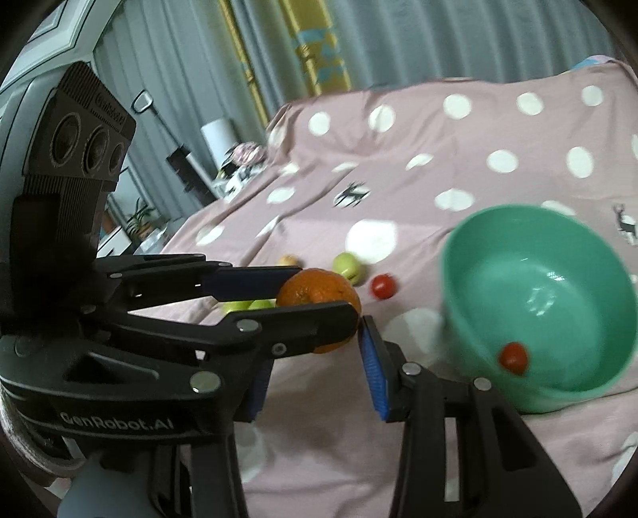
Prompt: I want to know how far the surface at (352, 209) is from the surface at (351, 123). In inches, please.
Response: Roughly 12.9 inches

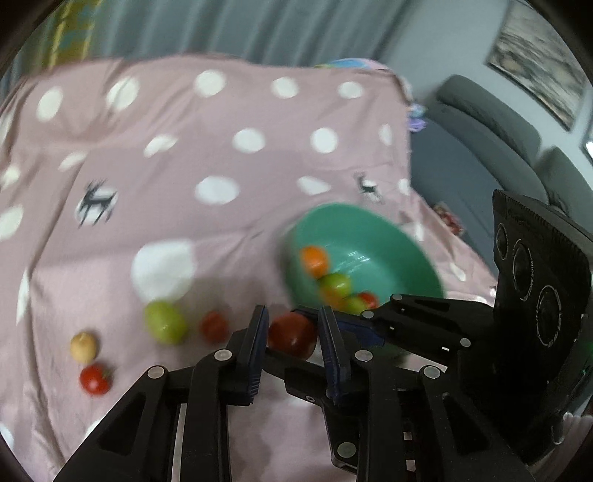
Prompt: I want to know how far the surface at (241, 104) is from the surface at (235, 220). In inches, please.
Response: Roughly 13.2 inches

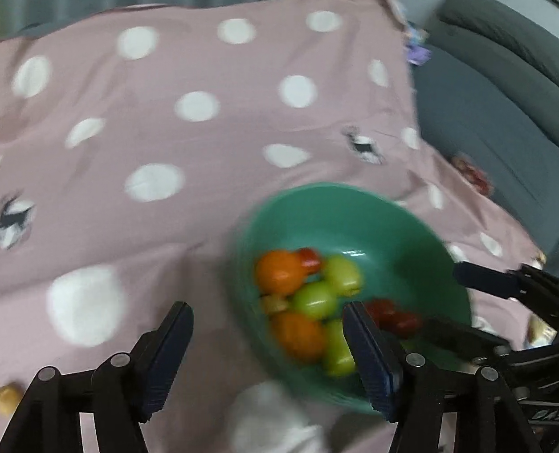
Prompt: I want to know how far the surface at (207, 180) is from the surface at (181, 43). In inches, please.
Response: Roughly 12.0 inches

